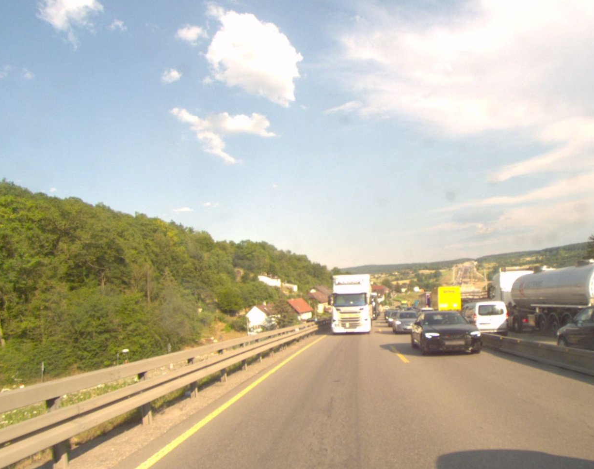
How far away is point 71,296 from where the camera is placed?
67777mm

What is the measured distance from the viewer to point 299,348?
19892mm

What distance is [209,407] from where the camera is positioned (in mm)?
7952

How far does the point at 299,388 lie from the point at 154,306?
70289 millimetres

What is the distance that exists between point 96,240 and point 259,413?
8267 centimetres

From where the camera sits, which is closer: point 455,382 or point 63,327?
point 455,382

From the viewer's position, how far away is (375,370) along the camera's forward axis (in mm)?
11419

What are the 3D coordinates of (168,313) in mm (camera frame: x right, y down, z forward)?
(-20416, 13354, 74602)

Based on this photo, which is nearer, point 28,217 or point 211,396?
point 211,396

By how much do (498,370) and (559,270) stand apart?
11.7m

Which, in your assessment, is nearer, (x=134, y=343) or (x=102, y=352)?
(x=102, y=352)

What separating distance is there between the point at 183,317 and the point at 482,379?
72722mm

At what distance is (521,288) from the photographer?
22.6 metres

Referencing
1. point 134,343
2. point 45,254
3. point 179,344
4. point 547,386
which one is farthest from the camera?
point 179,344

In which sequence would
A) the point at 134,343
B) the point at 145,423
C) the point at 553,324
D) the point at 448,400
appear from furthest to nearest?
the point at 134,343 → the point at 553,324 → the point at 448,400 → the point at 145,423

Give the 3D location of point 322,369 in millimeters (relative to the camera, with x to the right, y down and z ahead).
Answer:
(784, 3842, 12151)

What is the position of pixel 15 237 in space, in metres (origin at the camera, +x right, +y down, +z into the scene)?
(-34.88, 1.05, 62.26)

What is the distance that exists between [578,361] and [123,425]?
878 centimetres

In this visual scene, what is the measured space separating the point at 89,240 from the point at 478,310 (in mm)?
79484

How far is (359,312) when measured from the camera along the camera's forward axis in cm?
2748

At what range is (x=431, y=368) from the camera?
11164 millimetres

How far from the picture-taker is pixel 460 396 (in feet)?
24.4

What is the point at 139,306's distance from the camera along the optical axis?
72.2 metres
